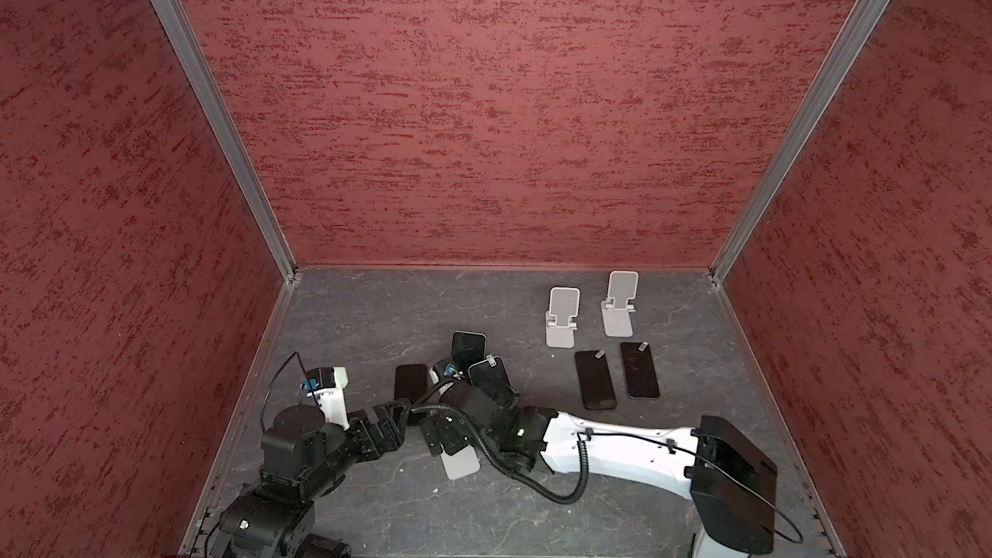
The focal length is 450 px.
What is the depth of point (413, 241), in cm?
119.1
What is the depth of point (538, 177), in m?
1.035
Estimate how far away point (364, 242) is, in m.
1.199
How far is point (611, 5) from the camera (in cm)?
77.3
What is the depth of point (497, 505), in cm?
84.8
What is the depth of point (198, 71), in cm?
84.1
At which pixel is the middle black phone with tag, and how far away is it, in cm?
(597, 387), 100.3 cm
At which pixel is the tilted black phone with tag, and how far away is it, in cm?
(489, 376), 86.9 cm
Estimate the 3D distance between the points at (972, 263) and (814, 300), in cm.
29.8
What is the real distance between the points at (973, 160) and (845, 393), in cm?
42.2
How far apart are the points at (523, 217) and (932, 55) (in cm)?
74.3
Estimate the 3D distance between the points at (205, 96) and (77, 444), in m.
0.657
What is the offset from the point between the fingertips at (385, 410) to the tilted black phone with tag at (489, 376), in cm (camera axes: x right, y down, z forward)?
16.8, -3.4, 14.2
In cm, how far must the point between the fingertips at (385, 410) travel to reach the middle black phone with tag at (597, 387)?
49.6
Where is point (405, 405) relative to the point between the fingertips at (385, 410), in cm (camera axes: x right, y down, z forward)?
3.7, -1.5, -3.4
